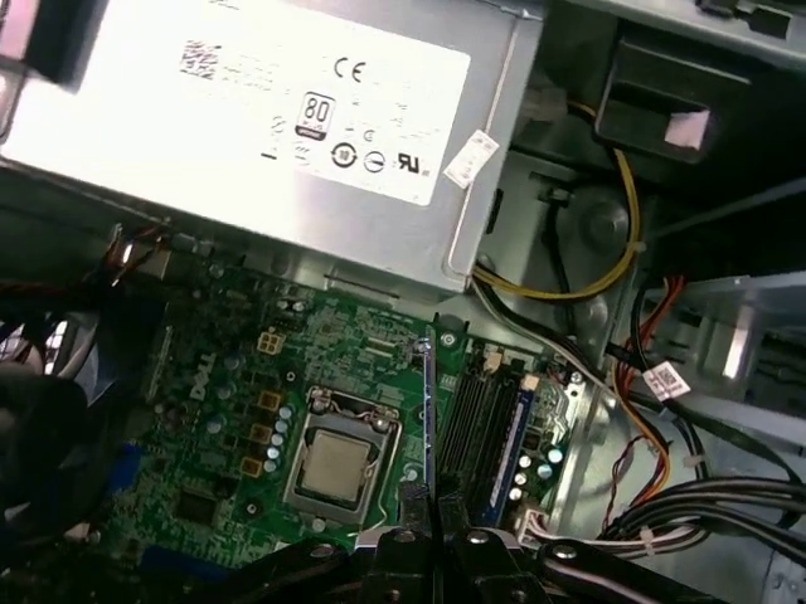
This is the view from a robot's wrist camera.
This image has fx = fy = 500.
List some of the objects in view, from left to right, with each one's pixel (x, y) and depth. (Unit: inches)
1. black cooling fan: [57, 449], 7.1 in
2. green motherboard: [280, 413], 10.3 in
3. silver CPU: [348, 443], 10.4 in
4. black cable bundle: [529, 325], 10.7 in
5. yellow cable: [661, 482], 10.2 in
6. black cable bundle: [699, 503], 8.2 in

